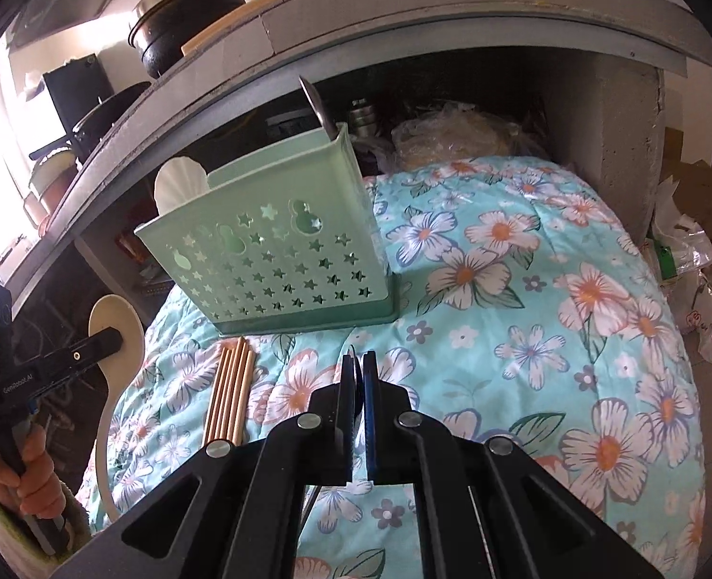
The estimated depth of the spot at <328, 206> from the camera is 16.3 cm.
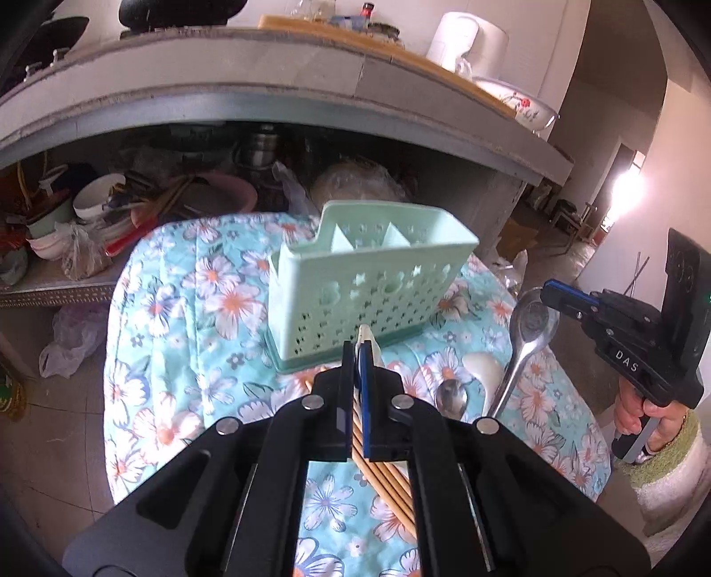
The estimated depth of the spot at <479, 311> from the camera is 37.3 cm.
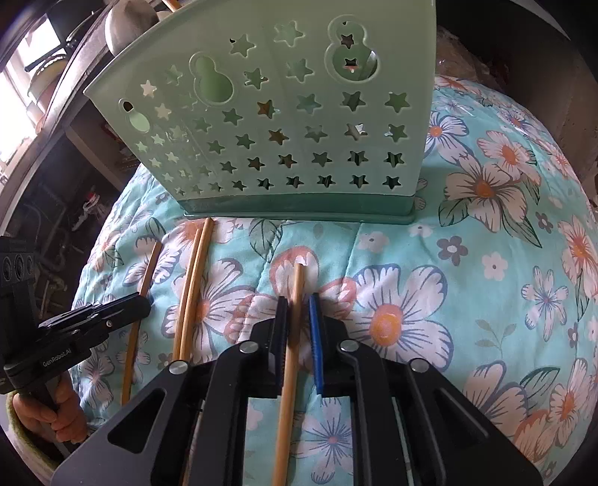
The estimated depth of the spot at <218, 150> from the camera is 11.4 cm.
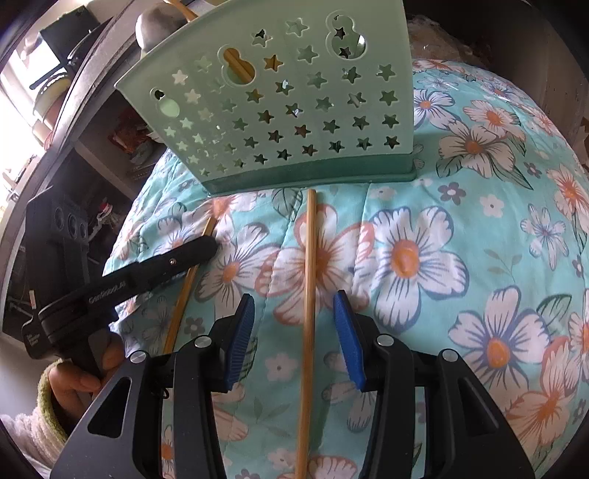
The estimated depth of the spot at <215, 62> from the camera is 8.8 cm.
